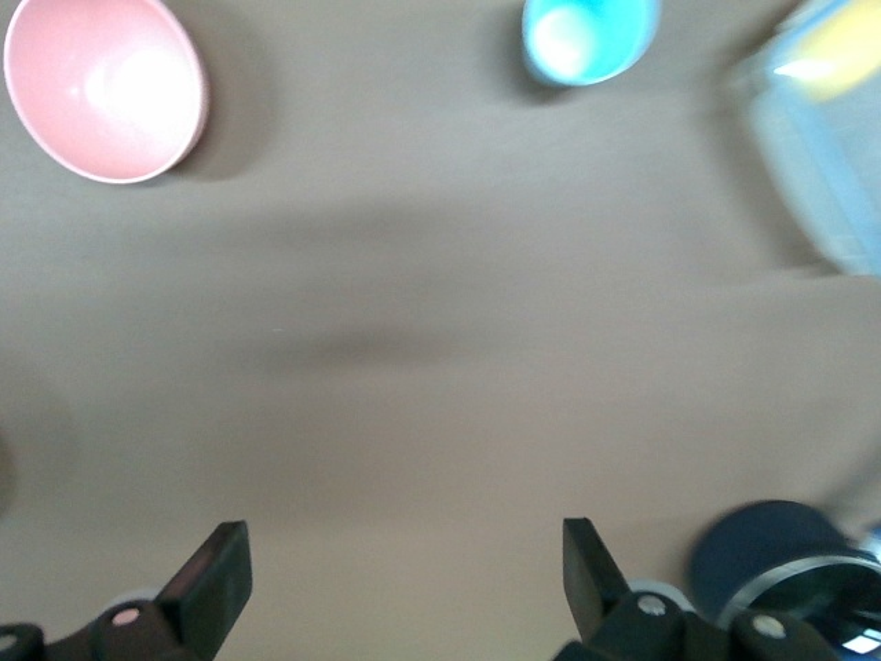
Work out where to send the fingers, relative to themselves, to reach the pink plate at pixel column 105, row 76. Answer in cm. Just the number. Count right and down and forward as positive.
[-25, -23, +27]

